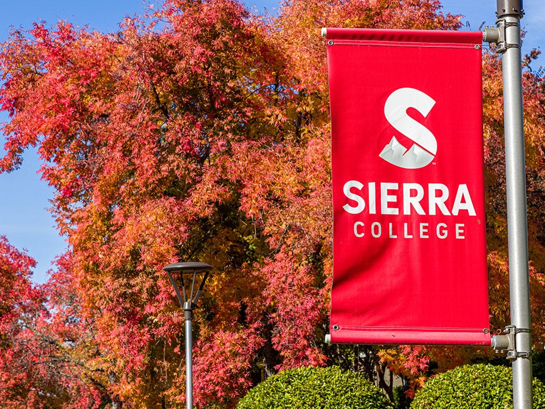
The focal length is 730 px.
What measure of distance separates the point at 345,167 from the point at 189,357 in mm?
7702

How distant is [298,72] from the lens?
15.3 m

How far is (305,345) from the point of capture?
1387cm

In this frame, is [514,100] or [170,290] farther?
[170,290]

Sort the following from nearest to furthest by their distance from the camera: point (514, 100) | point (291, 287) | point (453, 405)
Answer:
1. point (514, 100)
2. point (453, 405)
3. point (291, 287)

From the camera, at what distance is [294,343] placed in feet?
45.6

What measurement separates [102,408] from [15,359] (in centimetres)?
1034

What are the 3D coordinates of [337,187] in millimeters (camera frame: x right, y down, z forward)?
(372, -99, 4177)

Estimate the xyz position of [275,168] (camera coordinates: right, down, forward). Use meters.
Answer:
(0.05, -0.72, 14.55)

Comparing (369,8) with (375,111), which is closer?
(375,111)

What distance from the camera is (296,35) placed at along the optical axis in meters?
16.2

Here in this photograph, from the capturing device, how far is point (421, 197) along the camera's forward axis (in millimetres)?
4168

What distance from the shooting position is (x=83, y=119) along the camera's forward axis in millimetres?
16623

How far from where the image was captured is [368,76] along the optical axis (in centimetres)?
429

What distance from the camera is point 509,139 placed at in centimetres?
407

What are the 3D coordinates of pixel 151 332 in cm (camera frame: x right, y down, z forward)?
(-249, 265, 1510)

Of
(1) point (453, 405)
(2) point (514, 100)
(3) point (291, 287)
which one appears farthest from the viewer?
(3) point (291, 287)

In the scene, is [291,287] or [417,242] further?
[291,287]

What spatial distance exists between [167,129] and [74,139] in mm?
2549

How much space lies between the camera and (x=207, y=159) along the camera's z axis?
1569cm

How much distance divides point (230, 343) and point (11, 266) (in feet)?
59.7

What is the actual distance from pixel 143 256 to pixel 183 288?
9.46 feet

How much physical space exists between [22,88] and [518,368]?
16442 mm
